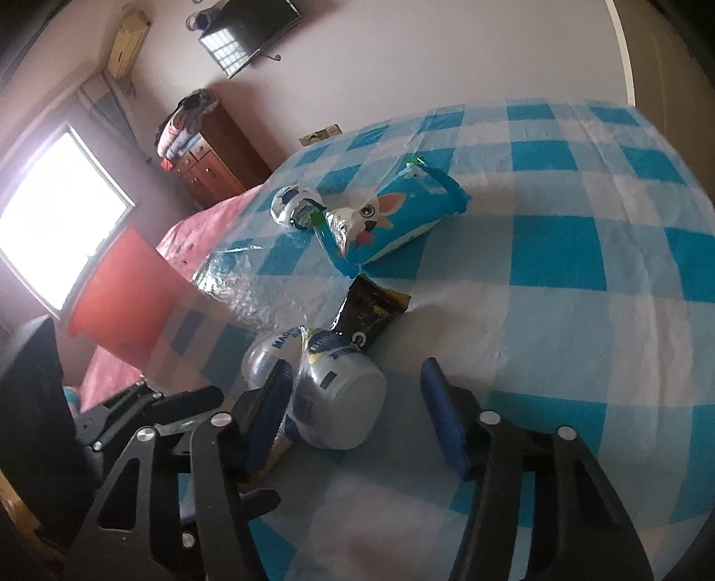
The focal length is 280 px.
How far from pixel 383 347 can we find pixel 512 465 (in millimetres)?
100

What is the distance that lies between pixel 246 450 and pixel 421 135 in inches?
13.29

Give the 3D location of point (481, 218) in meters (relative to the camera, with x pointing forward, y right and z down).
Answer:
(0.165, 0.081, -0.051)

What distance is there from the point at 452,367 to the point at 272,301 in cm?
15.6

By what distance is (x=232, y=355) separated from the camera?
0.683 ft

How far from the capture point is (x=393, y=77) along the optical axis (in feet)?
3.407

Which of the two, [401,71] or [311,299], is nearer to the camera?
[311,299]

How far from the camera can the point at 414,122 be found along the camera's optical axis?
318 millimetres

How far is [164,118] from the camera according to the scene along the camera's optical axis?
1.776 meters

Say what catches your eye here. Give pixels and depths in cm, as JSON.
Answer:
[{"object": "white wrapper", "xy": [335, 402], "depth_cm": 9.9}]

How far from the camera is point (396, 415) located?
0.121m

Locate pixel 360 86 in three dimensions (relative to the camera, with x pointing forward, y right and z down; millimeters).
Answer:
(1151, 2, -1105)

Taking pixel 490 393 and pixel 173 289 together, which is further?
pixel 173 289

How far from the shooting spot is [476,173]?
0.641 ft

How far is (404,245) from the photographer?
185 mm

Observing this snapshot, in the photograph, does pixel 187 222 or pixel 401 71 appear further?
pixel 187 222

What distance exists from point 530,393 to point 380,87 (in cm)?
150.8

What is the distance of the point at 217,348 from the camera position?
8.86 inches
